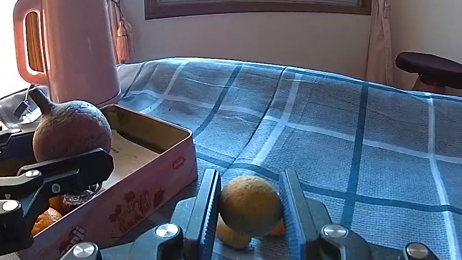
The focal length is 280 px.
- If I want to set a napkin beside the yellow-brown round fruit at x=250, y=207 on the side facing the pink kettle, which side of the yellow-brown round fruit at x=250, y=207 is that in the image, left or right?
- left
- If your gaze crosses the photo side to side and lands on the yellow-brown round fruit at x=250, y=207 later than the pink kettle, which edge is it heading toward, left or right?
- right
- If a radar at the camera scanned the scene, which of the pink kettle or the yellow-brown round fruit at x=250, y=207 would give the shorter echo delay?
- the yellow-brown round fruit
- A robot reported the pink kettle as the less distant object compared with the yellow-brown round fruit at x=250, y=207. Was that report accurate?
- no
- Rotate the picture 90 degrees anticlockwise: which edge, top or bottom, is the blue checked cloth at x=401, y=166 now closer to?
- top
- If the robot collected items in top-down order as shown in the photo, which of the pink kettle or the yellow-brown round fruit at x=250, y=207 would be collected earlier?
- the pink kettle
